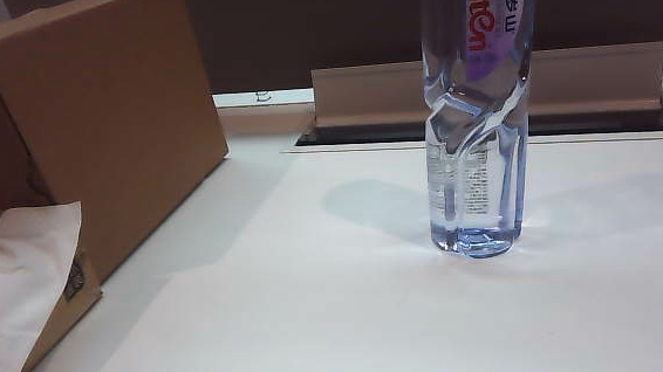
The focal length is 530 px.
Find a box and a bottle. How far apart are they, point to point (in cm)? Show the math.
Box: pixel (103, 107), depth ≈ 38.7 cm
Bottle: pixel (473, 143), depth ≈ 32.1 cm
Gap in the image plane ≈ 25.3 cm
Depth gap = 38.7 - 32.1 = 6.6 cm
Total distance = sqrt(gap in the image plane^2 + depth gap^2) = sqrt(25.3^2 + 6.6^2) = 26.1 cm
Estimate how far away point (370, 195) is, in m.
0.454
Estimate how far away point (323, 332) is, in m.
0.319
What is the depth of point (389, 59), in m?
0.617
